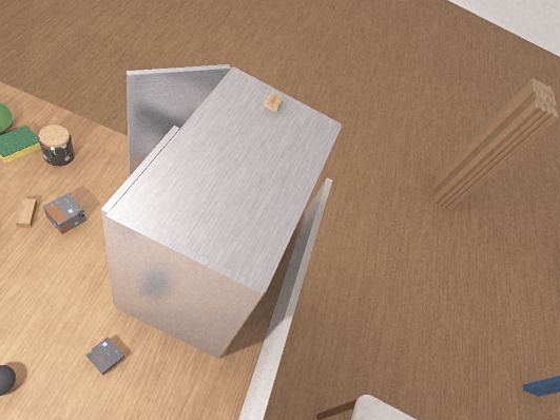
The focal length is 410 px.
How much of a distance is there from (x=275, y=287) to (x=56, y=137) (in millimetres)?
787

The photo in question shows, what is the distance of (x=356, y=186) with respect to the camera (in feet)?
8.58

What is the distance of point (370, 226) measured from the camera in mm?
2475

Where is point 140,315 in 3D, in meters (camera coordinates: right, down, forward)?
(-0.361, 0.273, 1.106)

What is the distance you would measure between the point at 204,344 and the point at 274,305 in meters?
0.26

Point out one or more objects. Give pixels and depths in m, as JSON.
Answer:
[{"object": "block", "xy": [26, 213], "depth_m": 1.190}, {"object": "box", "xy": [64, 213], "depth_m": 1.183}]

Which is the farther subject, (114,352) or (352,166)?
(352,166)

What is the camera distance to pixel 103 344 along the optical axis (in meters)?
1.07

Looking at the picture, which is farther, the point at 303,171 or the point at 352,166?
the point at 352,166

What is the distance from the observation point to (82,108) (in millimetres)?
2345

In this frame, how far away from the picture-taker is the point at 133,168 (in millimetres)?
1213

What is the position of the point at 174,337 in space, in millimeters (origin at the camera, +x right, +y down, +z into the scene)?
(-284, 343, 1145)

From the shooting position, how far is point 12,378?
966 millimetres

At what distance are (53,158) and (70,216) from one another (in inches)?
8.71

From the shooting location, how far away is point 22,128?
1.31m

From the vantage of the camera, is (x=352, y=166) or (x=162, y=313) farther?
(x=352, y=166)

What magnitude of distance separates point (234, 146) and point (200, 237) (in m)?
0.24

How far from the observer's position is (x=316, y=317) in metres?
2.08
